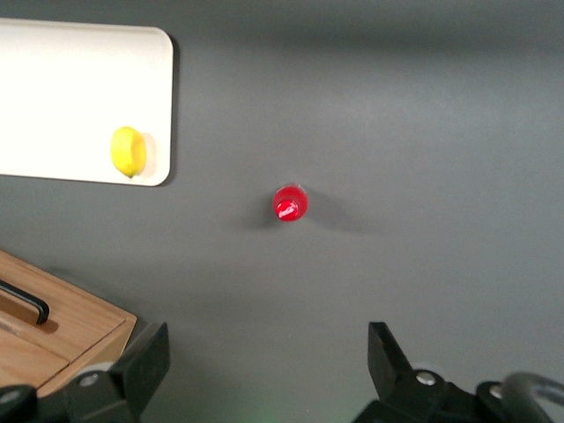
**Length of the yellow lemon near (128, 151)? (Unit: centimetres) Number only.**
8.0

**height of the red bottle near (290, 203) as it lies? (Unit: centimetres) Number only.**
15.4

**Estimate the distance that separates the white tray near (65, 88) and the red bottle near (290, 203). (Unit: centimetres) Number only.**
46.4

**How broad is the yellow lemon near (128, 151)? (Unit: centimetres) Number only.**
5.4

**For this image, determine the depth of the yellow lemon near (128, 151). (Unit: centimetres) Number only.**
55.1

